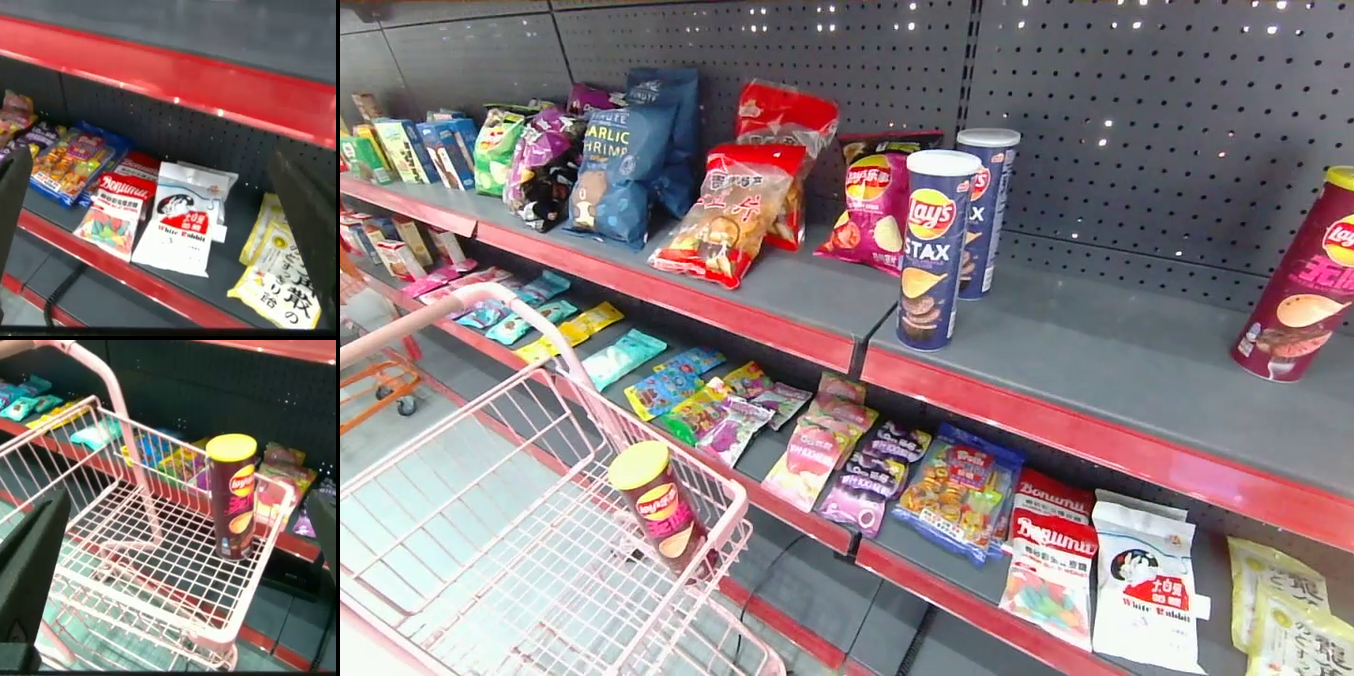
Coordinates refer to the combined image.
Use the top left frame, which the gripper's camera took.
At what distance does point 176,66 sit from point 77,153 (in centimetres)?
50.6

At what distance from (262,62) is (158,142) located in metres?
0.52

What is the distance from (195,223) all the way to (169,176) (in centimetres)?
11.7

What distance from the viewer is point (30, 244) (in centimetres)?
99.0

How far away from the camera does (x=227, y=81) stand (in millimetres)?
250

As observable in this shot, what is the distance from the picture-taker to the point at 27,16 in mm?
307

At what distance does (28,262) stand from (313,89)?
38.50 inches

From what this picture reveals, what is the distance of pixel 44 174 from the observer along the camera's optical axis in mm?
662

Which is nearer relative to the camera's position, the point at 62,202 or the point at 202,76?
the point at 202,76

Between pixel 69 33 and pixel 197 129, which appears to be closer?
pixel 69 33

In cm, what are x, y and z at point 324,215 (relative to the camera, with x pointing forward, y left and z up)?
(9.6, -4.5, -1.4)

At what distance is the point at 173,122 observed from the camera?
700 millimetres

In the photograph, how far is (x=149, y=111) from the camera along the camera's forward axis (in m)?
0.71

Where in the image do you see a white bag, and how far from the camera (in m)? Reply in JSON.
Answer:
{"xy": [187, 224], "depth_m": 0.594}

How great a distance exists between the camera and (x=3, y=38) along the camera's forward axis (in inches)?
12.46

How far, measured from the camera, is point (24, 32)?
0.993 feet

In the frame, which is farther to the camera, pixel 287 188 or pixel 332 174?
pixel 332 174

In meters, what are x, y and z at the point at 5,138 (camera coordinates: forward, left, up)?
(0.763, 0.428, 0.077)
